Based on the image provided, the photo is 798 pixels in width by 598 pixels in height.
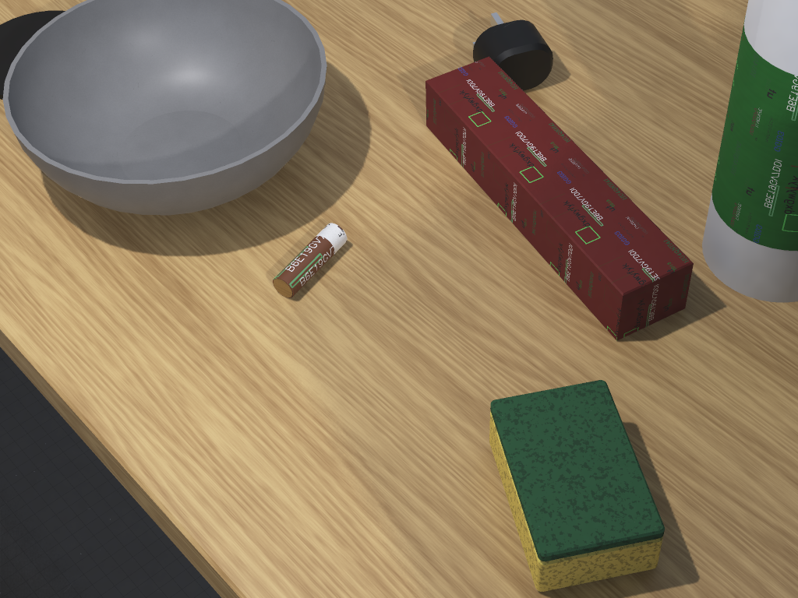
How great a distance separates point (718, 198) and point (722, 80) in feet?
0.549

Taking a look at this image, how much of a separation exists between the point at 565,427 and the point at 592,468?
26 mm

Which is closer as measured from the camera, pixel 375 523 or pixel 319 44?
pixel 375 523

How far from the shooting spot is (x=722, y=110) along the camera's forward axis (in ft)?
2.763

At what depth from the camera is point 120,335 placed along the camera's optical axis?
2.412 feet

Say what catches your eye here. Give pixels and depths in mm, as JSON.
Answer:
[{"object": "plug", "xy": [516, 51], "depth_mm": 832}, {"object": "box", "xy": [558, 198], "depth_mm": 742}]

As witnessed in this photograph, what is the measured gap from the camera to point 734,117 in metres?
0.680

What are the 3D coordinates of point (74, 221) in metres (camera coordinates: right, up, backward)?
(-0.187, 0.045, -0.794)

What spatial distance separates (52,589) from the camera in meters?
1.615

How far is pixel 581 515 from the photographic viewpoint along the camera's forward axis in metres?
0.612

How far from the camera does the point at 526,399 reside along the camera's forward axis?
2.152ft

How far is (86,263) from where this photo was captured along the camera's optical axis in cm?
77.1

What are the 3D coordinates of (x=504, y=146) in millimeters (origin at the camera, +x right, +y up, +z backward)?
(59, 85, -771)

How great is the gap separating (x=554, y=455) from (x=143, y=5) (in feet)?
1.324

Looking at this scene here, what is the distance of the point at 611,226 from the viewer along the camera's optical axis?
2.383 feet

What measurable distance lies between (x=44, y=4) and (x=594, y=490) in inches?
21.26

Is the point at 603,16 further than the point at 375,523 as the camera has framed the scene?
Yes

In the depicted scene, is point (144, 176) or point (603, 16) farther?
point (603, 16)
